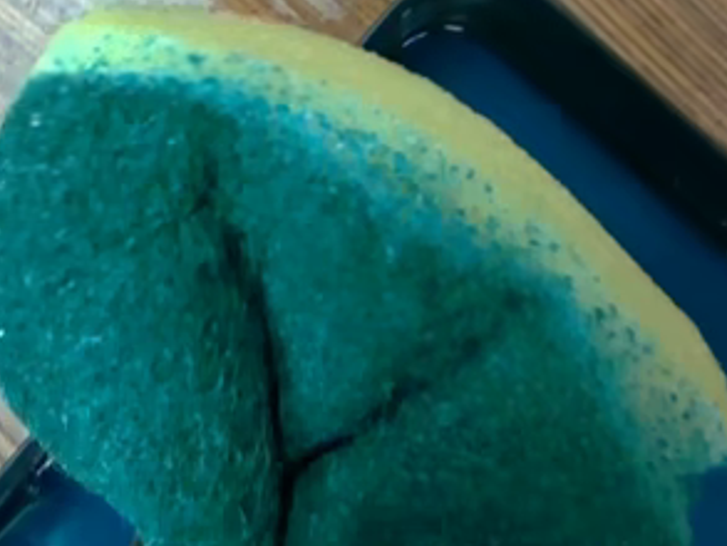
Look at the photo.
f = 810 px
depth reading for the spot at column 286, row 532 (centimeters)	7.3
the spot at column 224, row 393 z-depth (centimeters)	6.9
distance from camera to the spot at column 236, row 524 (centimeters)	6.9
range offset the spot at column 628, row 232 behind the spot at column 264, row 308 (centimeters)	16.4
